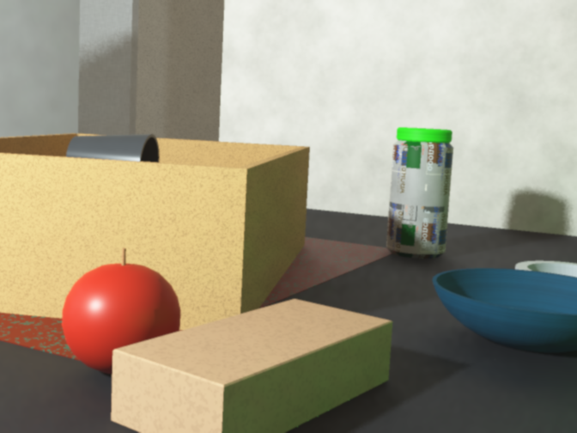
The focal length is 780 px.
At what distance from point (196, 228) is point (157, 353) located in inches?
6.92

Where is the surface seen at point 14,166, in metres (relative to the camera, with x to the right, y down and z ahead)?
(-0.202, -0.037, 0.569)

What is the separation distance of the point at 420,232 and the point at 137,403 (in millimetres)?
563

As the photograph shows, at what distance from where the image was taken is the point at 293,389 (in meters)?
0.398

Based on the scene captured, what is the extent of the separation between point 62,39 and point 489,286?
1052 millimetres

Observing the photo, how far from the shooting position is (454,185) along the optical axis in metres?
1.221

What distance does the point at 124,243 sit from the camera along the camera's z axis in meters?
0.565

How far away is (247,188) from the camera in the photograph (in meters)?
0.554

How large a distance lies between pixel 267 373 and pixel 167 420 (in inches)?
2.08

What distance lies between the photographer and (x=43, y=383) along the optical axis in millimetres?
446

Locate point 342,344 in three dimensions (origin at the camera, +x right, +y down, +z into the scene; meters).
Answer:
(0.030, 0.071, 0.433)

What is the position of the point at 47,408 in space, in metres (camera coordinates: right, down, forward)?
(-0.128, 0.102, 0.411)

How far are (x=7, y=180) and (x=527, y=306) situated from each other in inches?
16.65

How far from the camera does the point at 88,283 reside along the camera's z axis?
1.475ft

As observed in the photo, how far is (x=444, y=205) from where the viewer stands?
90.3 cm

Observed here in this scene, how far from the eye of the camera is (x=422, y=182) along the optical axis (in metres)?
0.889

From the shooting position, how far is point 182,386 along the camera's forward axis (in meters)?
0.366
